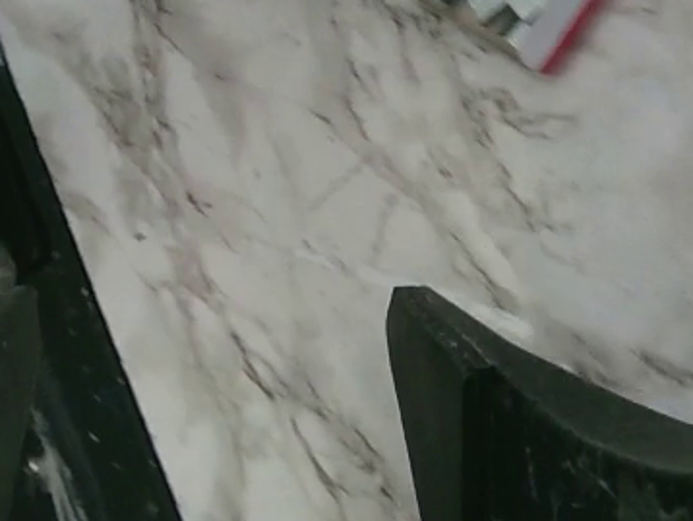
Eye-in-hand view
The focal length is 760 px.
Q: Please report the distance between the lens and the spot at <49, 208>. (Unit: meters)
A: Close to 0.354 meters.
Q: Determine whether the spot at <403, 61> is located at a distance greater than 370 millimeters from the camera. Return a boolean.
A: false
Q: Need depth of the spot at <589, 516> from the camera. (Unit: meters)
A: Approximately 0.072 meters.
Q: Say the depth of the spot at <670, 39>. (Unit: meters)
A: That's 0.216 meters.
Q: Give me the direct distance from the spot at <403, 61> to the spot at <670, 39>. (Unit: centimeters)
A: About 8.0 centimeters, straight-line.
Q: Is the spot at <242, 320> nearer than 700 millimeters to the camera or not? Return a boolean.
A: true
